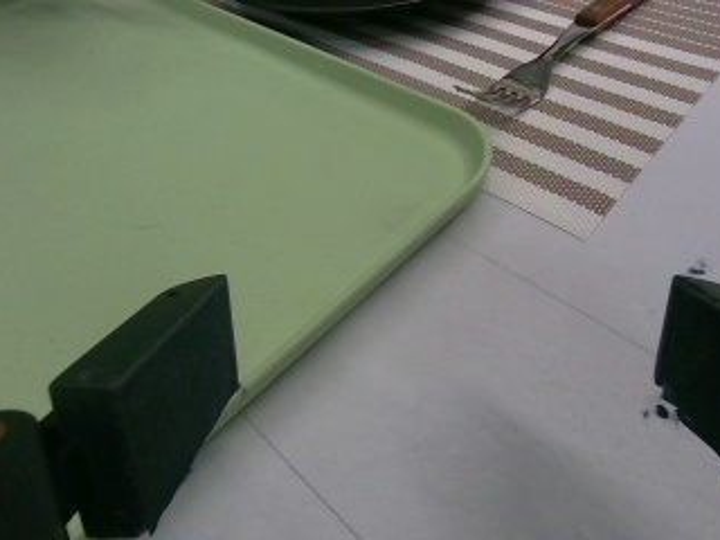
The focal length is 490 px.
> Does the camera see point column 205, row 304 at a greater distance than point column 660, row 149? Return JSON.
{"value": false}
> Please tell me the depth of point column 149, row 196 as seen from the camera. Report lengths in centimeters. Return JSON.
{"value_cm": 20}
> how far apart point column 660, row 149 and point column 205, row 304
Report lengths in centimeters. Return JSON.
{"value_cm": 20}
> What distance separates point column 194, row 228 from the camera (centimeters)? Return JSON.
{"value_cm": 19}
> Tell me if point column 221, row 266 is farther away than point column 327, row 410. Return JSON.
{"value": true}
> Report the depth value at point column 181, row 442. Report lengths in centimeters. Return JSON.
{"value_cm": 8}
